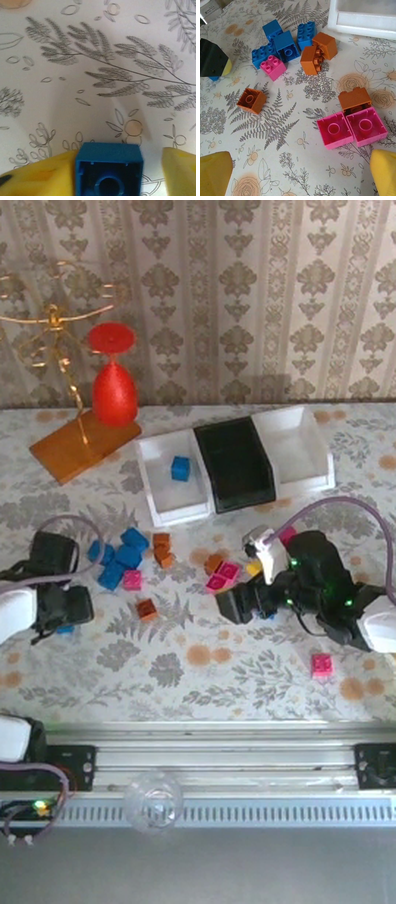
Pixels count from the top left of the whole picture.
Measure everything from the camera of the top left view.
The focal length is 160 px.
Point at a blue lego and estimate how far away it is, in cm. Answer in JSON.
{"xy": [109, 167], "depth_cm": 7.8}
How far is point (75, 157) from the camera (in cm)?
7.7
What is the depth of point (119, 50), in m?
0.09
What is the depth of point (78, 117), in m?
0.09
